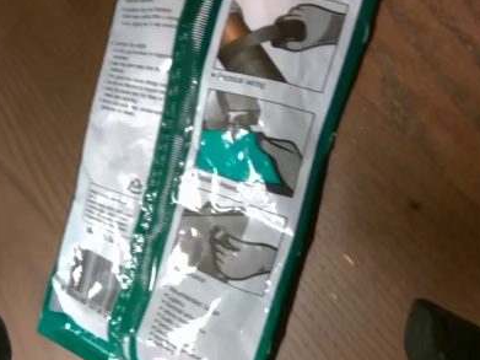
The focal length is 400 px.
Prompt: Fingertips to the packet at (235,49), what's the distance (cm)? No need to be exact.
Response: approx. 14 cm

